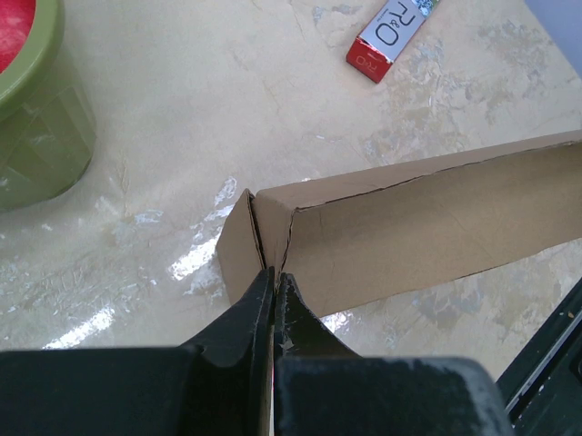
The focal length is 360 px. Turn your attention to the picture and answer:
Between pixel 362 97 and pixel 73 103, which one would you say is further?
pixel 362 97

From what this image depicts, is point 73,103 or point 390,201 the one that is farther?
point 73,103

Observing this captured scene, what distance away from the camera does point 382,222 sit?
178mm

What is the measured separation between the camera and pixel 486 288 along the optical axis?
15.67 inches

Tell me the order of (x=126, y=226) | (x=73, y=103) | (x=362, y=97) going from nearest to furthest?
(x=73, y=103), (x=126, y=226), (x=362, y=97)

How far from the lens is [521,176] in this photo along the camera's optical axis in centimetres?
20.1

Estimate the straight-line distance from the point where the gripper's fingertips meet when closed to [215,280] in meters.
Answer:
0.187

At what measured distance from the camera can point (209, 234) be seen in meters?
0.328

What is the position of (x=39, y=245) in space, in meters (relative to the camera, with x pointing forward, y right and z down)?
(0.289, -0.212, 0.020)

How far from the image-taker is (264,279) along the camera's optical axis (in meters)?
0.131

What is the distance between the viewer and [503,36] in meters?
0.497

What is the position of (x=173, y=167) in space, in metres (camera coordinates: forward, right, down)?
(0.332, -0.116, -0.050)

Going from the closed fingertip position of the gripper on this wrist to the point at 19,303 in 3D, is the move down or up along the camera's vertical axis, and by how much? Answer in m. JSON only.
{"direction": "down", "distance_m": 0.041}

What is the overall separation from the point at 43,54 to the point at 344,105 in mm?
298

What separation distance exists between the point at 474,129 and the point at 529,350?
0.270 metres

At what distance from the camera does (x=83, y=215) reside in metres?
0.302

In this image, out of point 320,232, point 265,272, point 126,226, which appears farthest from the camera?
point 126,226

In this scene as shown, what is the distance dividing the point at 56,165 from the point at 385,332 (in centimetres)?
31.6

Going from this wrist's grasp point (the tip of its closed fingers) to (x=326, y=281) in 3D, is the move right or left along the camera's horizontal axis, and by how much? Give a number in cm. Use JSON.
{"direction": "right", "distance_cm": 2.2}

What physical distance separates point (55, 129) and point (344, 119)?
27.6cm

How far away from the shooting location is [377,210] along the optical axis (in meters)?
0.178

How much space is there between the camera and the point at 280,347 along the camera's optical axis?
7.5 cm

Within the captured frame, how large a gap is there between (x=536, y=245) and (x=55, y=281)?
1.139ft

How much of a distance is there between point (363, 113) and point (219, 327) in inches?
14.24

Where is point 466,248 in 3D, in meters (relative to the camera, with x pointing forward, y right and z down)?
(0.189, 0.091, 0.015)

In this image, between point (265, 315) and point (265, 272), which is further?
point (265, 272)

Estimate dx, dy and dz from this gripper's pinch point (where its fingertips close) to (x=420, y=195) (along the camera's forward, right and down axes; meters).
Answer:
(0.036, 0.073, -0.038)
